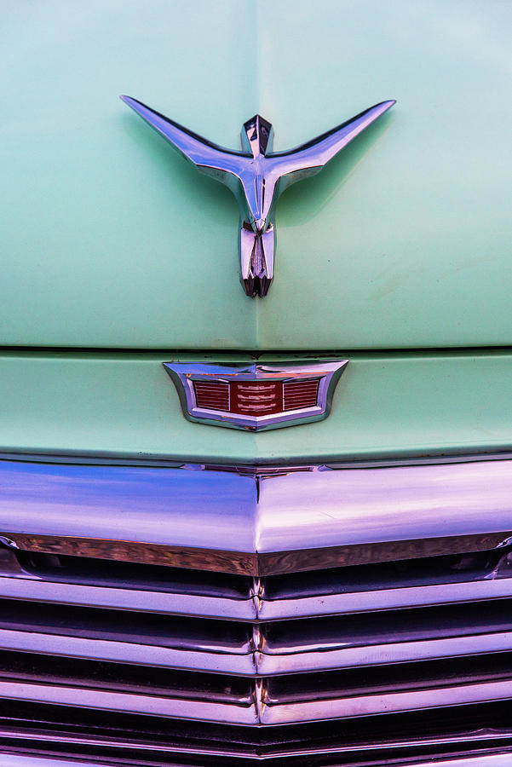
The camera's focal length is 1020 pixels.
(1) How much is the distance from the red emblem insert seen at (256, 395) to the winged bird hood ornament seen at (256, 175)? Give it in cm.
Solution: 20.8 cm or so.
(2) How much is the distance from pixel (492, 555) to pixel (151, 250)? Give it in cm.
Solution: 45.3 cm or so.
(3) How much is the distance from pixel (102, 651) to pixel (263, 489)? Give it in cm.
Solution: 23.3 cm or so.
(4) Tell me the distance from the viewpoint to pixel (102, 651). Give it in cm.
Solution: It's 100.5 cm away.
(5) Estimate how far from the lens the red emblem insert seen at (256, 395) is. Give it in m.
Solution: The camera is 0.977 m from the red emblem insert seen at (256, 395).
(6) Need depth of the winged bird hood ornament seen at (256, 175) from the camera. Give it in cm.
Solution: 94.9 cm.
